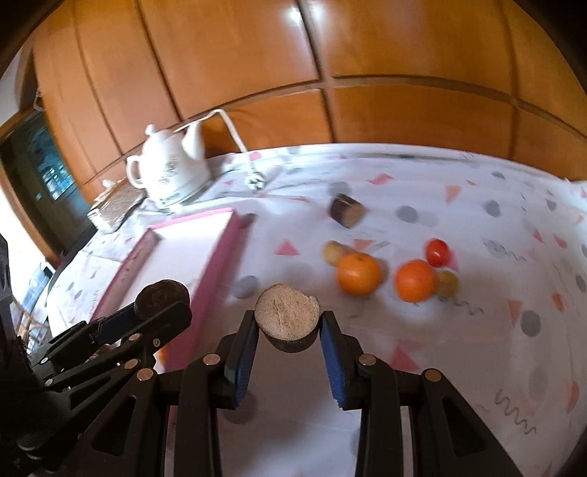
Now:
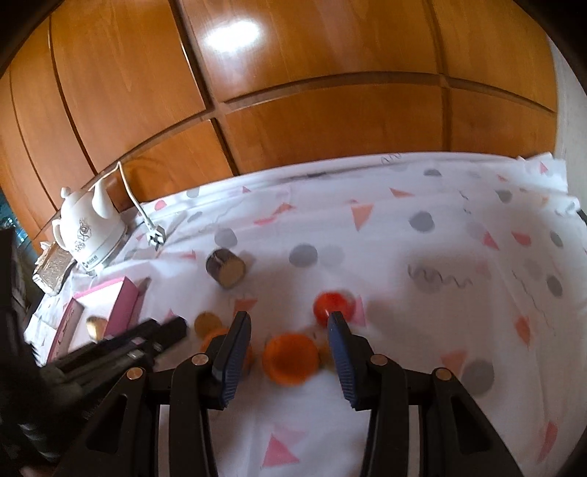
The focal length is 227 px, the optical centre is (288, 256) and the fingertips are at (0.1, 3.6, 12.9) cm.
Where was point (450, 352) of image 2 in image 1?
[511, 300]
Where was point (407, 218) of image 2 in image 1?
[482, 203]
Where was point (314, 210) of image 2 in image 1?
[417, 181]
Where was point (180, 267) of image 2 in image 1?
[290, 207]
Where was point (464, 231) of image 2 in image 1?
[521, 223]
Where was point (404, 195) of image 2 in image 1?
[479, 186]
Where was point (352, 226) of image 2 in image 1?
[443, 201]
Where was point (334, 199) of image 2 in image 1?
[425, 178]
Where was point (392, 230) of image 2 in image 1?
[472, 209]
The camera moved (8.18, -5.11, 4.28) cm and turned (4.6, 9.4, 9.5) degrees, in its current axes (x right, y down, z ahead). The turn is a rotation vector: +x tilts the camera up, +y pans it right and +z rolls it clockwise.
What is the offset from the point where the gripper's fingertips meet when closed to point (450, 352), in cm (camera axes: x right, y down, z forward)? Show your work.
Same point in image 1: (511, 300)
Lens distortion: too large to triangulate
Depth ≈ 12.6 cm
Right of the camera ≈ 12.1 cm
Down from the camera ≈ 7.2 cm
From the fingertips = (right, down, depth) − fingertips = (12.1, 7.2, 12.6) − (0.1, 3.6, 12.9) = (12.0, 3.6, -0.3) cm
Between the fingers? no
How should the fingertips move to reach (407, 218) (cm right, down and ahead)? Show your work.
Same point in image 1: (482, 203)
Lens distortion: too large to triangulate
Depth ≈ 22.2 cm
Right of the camera ≈ 13.1 cm
Down from the camera ≈ -4.2 cm
From the fingertips = (right, down, depth) − fingertips = (13.1, -4.2, 22.2) − (0.1, 3.6, 12.9) = (13.0, -7.8, 9.3) cm
Between the fingers? no
